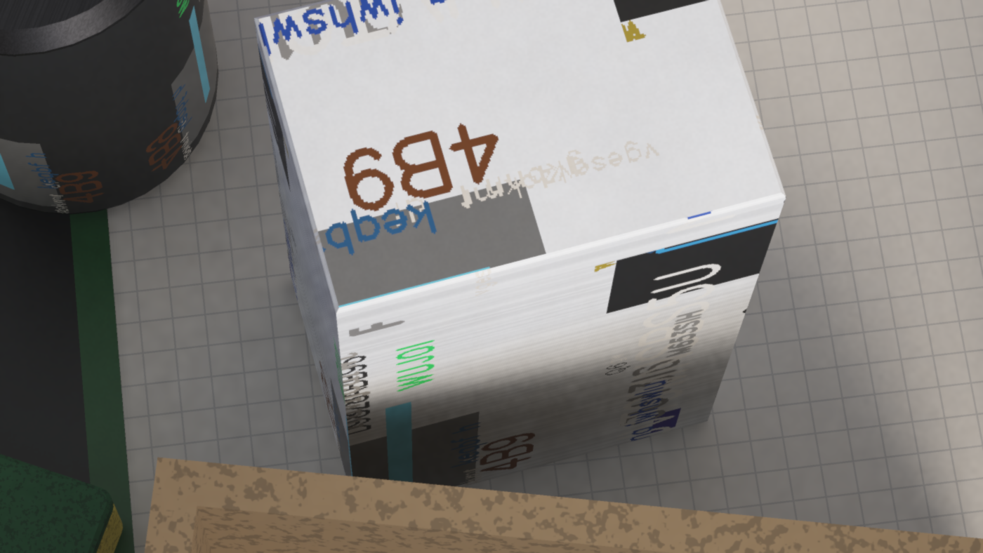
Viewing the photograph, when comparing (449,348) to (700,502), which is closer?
(449,348)

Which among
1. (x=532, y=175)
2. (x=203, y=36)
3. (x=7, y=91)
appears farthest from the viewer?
(x=203, y=36)

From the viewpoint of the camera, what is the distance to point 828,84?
28.64 inches

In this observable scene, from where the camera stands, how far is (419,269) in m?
0.54

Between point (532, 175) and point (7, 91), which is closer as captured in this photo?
point (532, 175)

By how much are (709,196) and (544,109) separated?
0.04 meters

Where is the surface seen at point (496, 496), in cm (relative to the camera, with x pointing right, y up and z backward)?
(0.1, -4.4, -56.7)

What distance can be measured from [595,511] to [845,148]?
18.8 centimetres

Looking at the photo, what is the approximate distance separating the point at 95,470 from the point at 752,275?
188 millimetres

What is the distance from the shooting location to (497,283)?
545 mm

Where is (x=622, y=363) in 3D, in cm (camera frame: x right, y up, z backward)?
(2.9, -1.9, -62.5)

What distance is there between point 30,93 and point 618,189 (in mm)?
157

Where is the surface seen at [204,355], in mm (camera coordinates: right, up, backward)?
(-71, -20, -701)

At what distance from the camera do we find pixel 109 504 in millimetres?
659

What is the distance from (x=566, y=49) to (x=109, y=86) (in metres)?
0.13

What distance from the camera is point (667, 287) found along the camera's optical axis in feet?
1.90

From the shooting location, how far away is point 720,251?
0.57 m

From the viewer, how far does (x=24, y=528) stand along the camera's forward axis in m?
0.66

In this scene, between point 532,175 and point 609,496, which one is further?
point 609,496

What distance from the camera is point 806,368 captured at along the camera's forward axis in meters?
0.70

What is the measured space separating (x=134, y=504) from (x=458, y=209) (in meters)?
0.18

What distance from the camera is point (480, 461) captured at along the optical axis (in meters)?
0.67

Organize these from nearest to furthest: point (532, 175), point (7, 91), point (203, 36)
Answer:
point (532, 175)
point (7, 91)
point (203, 36)
